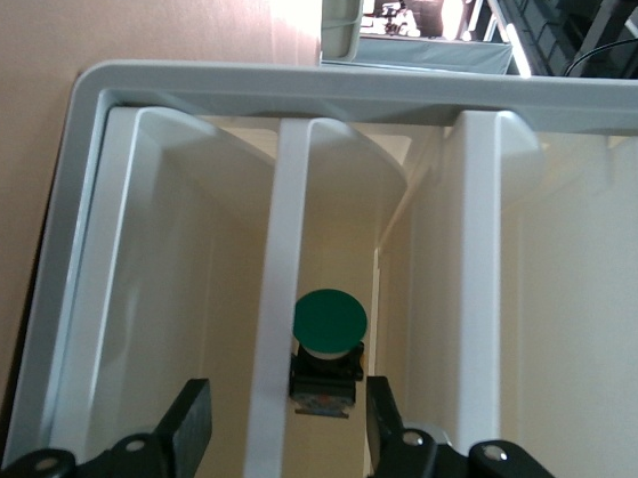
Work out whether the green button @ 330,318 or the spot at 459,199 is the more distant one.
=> the green button @ 330,318
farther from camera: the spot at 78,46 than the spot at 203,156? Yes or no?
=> no
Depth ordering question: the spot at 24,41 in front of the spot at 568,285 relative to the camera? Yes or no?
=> yes
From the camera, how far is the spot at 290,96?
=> 16.6 centimetres
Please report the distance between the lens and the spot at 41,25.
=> 14.9 centimetres
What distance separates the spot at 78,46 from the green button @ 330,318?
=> 15.7 centimetres
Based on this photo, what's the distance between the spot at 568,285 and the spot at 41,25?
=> 22.7 centimetres
